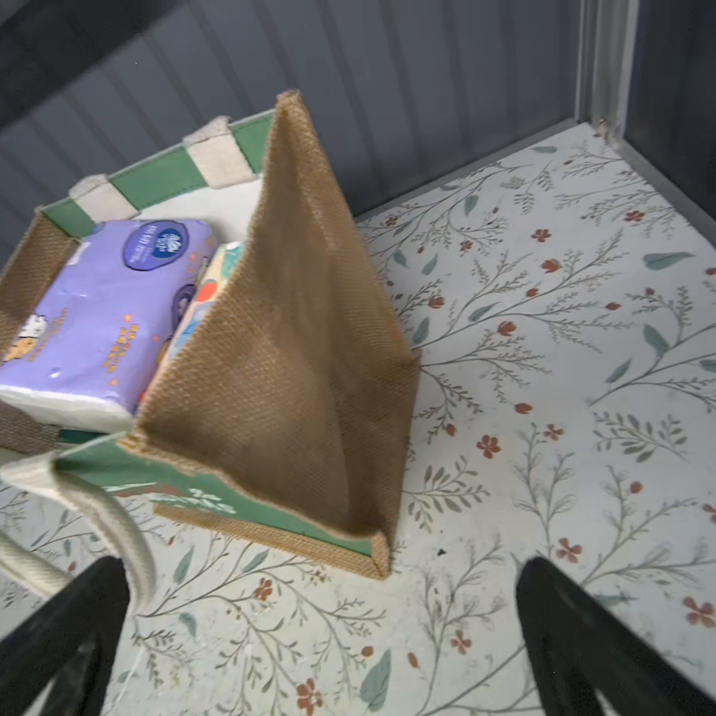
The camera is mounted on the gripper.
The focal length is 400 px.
Centering the tool tip on the canvas bag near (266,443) calls for a sideways translation of 0.03 m to the left.
The along-axis distance from the fingertips to the canvas bag works out to 0.09 m.
